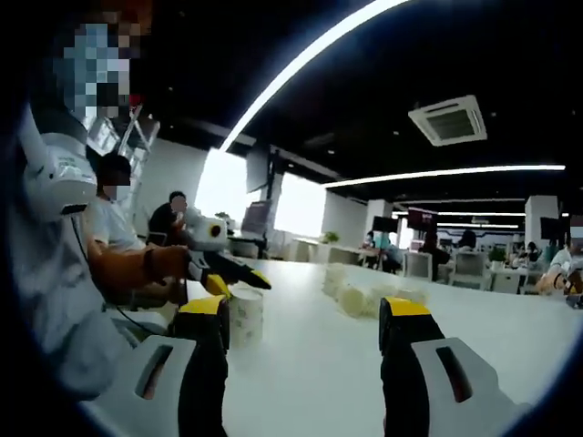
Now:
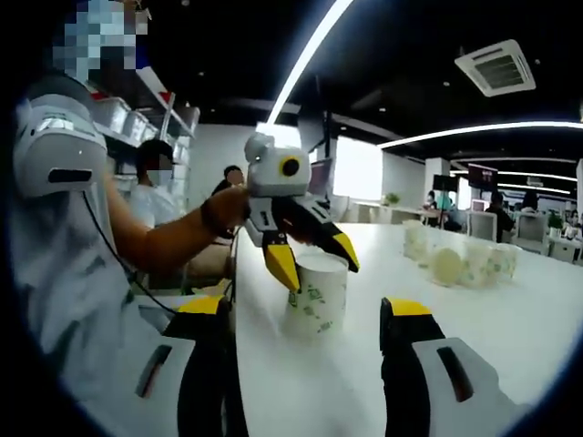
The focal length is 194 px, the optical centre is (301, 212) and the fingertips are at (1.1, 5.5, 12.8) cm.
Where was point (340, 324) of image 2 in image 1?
[260, 335]
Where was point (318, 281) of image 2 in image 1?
[243, 305]
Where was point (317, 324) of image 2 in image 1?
[243, 333]
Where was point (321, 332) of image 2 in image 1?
[246, 339]
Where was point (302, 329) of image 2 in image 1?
[235, 335]
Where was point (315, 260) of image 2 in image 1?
[240, 291]
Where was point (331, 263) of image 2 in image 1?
[251, 294]
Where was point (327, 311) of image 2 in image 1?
[250, 325]
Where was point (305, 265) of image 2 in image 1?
[234, 293]
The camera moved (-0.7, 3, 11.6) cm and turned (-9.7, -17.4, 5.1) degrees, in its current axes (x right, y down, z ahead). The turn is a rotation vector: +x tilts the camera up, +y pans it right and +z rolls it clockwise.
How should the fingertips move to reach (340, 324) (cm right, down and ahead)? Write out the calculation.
Match in image 1: (260, 335)
Lens distortion: too large to triangulate
Depth: about 17.8 cm
Right of the camera: about 4.2 cm
Down from the camera: about 12.0 cm
From the fingertips = (right, down, depth) - fingertips = (4.2, 12.0, 17.8) - (1.1, 5.5, 12.8) = (3.1, 6.5, 5.0) cm
If I closed now, would that point be between the fingertips? no
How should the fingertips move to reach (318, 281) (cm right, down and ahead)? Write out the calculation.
Match in image 1: (243, 305)
Lens distortion: too large to triangulate
Depth: about 16.1 cm
Right of the camera: about 1.5 cm
Down from the camera: about 6.1 cm
From the fingertips = (right, down, depth) - fingertips = (1.5, 6.1, 16.1) - (1.1, 5.5, 12.8) = (0.4, 0.6, 3.3) cm
If I closed now, would that point be between the fingertips? no
